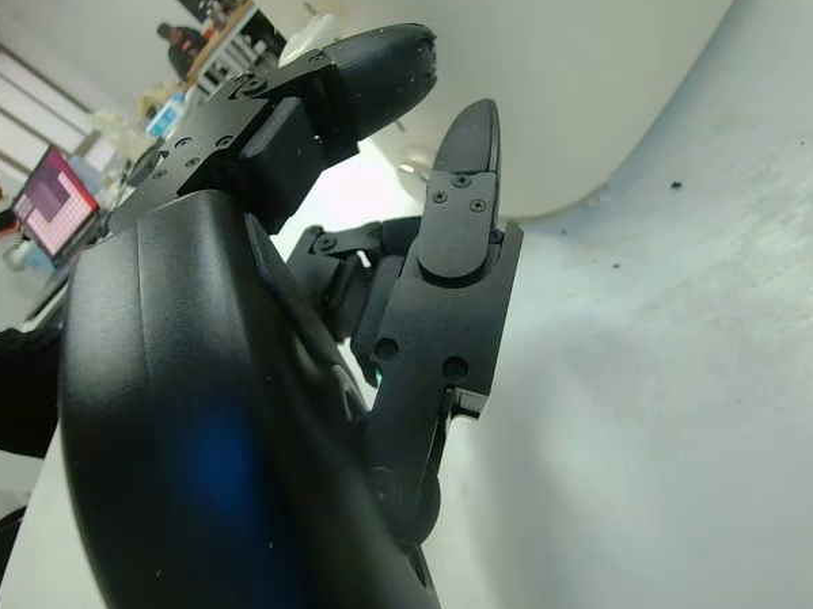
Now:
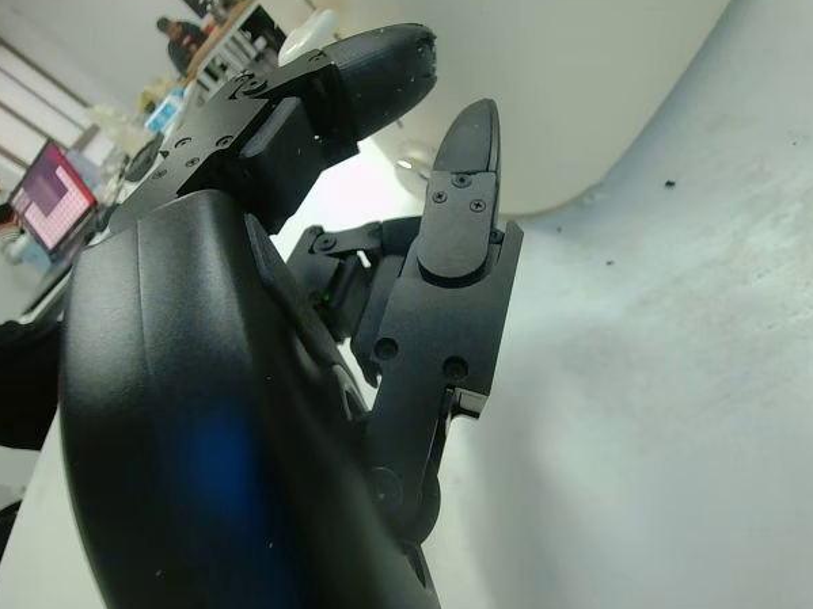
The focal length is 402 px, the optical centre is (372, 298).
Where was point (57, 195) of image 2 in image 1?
[59, 201]
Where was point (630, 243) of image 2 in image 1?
[637, 246]
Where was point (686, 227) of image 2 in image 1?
[693, 229]
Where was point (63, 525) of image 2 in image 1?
[67, 532]
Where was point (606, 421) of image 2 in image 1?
[615, 427]
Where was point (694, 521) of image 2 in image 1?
[707, 530]
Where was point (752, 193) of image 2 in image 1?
[760, 194]
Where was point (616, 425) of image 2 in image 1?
[626, 431]
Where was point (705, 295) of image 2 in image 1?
[714, 298]
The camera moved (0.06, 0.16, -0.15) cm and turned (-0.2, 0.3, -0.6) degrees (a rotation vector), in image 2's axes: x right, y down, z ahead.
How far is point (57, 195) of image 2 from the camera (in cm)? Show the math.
Same point in image 1: (59, 201)
Lens distortion: small
With the camera's turn undone = (59, 201) rotated by (0.2, -0.3, 0.6) degrees = (56, 196)
Shift in x = 56 - 57 = -1 px, too small to triangulate
Depth ~ 108.7 cm
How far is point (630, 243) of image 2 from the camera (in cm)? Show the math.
Same point in image 1: (637, 246)
Lens distortion: small
With the camera's turn undone = (637, 246) rotated by (0.2, -0.3, 0.6) degrees = (635, 248)
Shift in x = 635 - 630 = 5 px, too small to triangulate
Depth ~ 14.6 cm
